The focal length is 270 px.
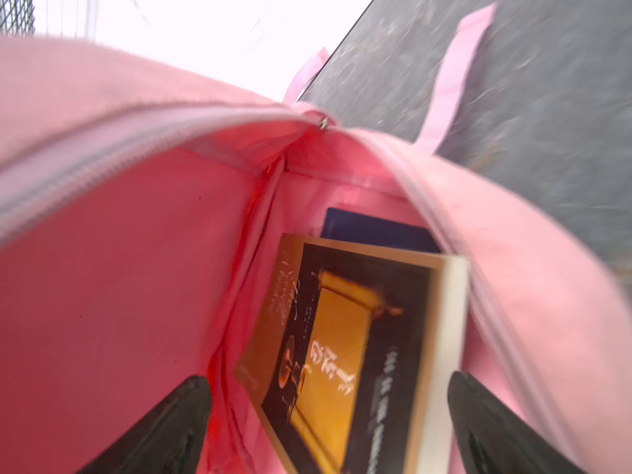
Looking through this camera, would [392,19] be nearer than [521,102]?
No

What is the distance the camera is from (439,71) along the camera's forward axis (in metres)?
0.23

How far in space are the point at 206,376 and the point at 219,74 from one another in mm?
425

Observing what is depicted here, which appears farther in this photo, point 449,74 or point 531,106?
point 449,74

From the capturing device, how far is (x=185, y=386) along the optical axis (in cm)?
8.3

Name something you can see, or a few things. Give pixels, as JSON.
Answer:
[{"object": "blue book", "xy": [376, 234]}]

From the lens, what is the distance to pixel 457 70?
0.21 m

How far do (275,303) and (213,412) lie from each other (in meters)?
0.14

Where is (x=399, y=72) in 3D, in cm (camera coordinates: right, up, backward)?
(8.7, 16.0, -26.9)

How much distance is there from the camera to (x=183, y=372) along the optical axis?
0.23 meters

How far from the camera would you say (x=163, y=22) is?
0.38 metres

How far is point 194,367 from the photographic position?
0.802 ft

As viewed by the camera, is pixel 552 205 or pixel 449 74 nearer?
pixel 552 205

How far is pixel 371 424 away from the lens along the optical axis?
12.5 centimetres

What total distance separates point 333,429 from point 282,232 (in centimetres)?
15.0

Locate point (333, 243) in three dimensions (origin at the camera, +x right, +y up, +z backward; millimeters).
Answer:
(12, -4, -176)

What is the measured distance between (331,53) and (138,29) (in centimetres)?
28.0

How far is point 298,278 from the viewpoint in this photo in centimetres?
20.0
